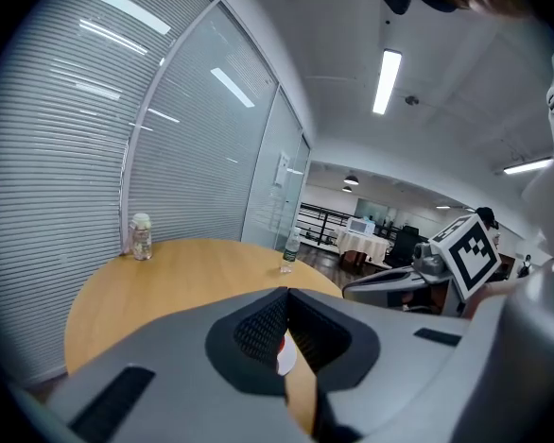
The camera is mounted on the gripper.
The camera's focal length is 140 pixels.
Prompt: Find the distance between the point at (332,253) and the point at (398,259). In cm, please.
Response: 148.6 cm

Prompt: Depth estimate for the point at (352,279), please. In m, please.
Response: 2.155 m

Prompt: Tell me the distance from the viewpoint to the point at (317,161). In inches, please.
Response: 124.6 in

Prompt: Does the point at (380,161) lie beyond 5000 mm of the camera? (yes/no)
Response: no

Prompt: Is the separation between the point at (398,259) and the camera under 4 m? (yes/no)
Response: yes

